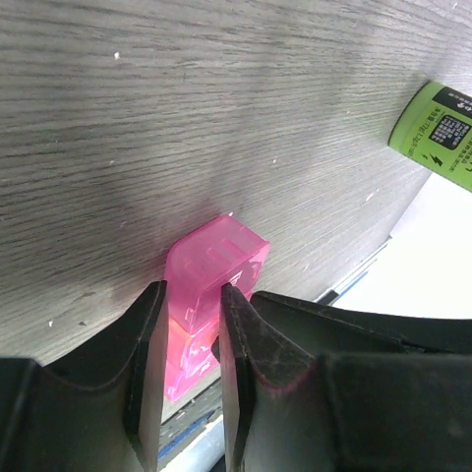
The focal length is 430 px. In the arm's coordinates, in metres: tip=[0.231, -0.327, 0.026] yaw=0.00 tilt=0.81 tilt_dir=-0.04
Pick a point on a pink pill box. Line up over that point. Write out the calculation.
Pink pill box: pixel (219, 256)
Going straight down, the gripper lands at: (188, 289)
Offset right in the picture ~ 0.012 m
Offset up in the picture ~ 0.011 m
Picture right, in the arm's axes = (cos(yaw), sin(yaw)) = (cos(0.00), sin(0.00)) = (1.000, 0.000)
Picture up, in the arm's axes = (-sin(yaw), cos(yaw)) = (0.000, 1.000)
Move = offset right * picture right + offset up * picture up = 0.012 * (1.000, 0.000) + 0.011 * (0.000, 1.000) = (0.012, 0.011) m
Goal = tip + move = (0.231, -0.327) + (0.012, 0.011) = (0.243, -0.316) m
Distance to move = sqrt(0.012**2 + 0.011**2) = 0.016 m
Lined up already (within 0.02 m)? 0.016 < 0.02, so yes
